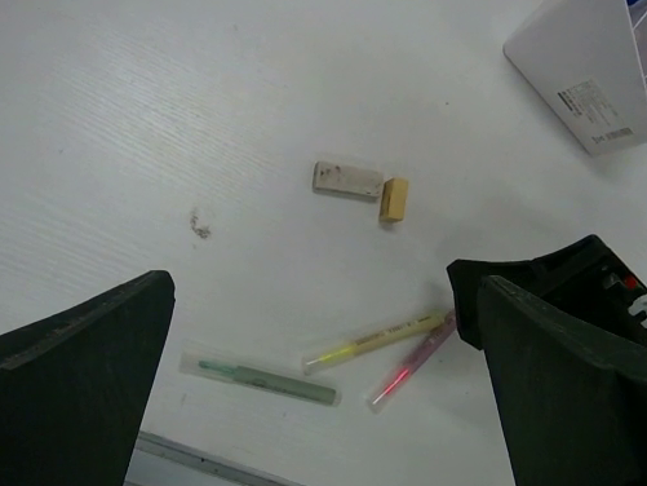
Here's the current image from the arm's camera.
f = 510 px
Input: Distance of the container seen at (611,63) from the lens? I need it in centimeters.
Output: Approximately 38.2 cm.
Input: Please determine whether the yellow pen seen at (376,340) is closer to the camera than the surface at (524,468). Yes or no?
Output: no
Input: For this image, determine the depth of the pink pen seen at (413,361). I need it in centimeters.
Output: Estimated at 40.0 cm.
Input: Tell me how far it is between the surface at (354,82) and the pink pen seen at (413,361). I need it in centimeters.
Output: Roughly 23.0 cm in a straight line.
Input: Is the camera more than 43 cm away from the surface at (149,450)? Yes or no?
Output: no
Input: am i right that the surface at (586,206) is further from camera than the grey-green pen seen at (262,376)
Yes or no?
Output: yes
